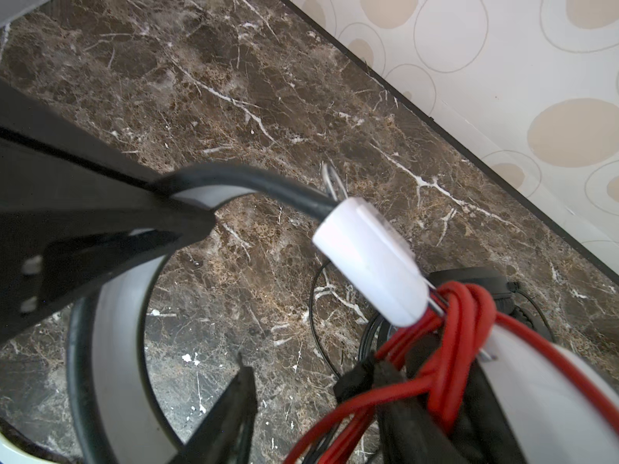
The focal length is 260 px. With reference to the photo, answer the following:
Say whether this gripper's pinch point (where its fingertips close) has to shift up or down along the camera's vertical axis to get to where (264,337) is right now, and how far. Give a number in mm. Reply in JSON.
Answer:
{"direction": "down", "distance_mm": 75}

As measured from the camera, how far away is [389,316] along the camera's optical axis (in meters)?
0.08

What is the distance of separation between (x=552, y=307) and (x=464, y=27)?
0.41 m

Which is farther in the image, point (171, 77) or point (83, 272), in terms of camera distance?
point (171, 77)

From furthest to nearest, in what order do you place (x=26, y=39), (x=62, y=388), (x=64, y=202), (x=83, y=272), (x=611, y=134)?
(x=26, y=39) > (x=611, y=134) > (x=62, y=388) > (x=83, y=272) > (x=64, y=202)

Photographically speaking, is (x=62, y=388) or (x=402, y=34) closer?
(x=62, y=388)

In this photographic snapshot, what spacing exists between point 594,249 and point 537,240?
127mm

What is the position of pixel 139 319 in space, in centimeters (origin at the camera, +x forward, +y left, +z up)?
(14.1, 8.9, -4.3)

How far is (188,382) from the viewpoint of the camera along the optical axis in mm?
310

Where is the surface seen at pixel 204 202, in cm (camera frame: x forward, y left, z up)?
(11.4, 4.5, 1.2)

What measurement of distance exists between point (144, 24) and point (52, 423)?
1.684ft

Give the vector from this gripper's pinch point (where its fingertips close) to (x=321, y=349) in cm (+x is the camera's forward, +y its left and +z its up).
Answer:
(23.7, -1.4, -9.0)

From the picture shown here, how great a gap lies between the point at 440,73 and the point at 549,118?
166mm

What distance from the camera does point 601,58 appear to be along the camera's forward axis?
0.931 feet

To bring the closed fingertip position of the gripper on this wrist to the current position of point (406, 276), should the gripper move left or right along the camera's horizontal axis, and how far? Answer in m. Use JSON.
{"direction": "right", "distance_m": 0.026}

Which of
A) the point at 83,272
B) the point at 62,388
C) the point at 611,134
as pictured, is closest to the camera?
the point at 83,272

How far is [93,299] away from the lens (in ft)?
0.39

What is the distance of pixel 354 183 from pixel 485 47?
0.806 ft

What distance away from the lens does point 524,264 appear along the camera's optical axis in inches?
15.79

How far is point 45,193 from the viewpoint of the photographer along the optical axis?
65 millimetres

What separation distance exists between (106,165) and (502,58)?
0.47 metres

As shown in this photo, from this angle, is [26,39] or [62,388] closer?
[62,388]

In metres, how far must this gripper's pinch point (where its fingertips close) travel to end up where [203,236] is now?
0.08

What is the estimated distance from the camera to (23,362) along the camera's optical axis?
0.971 feet

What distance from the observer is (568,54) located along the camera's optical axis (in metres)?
0.30

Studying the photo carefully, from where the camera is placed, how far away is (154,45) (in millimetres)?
408

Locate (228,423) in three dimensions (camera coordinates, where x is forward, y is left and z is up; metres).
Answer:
(0.068, 0.021, -0.046)
